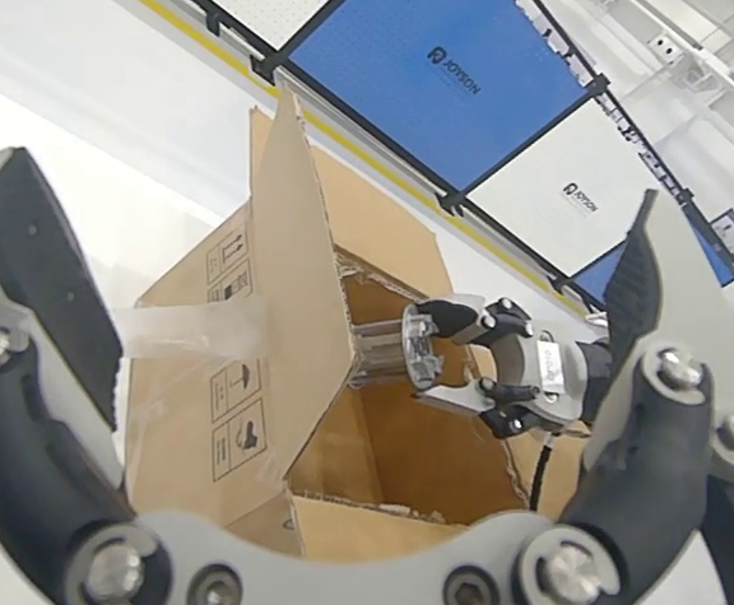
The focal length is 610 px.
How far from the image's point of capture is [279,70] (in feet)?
8.841

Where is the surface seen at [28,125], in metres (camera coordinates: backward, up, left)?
(-0.554, 0.168, 0.331)

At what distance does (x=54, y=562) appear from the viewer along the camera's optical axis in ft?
0.235

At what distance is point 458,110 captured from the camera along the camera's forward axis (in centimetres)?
305.2

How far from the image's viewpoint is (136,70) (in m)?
1.875

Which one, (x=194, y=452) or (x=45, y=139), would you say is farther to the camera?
(x=45, y=139)

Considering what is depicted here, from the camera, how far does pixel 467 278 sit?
3.205 meters

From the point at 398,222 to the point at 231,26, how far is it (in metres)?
2.153

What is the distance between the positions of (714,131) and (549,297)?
403.2 centimetres

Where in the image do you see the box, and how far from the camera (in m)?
[226,372], 0.423 m

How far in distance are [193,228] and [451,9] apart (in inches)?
92.45

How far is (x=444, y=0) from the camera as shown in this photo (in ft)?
8.338

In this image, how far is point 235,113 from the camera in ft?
7.307

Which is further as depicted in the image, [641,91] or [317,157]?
[641,91]

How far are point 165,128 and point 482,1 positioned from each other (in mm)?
1607

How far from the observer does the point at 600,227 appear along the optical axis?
13.231 feet

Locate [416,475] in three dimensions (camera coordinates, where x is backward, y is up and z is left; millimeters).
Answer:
(-669, -172, -50)

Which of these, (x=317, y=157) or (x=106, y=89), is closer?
(x=317, y=157)
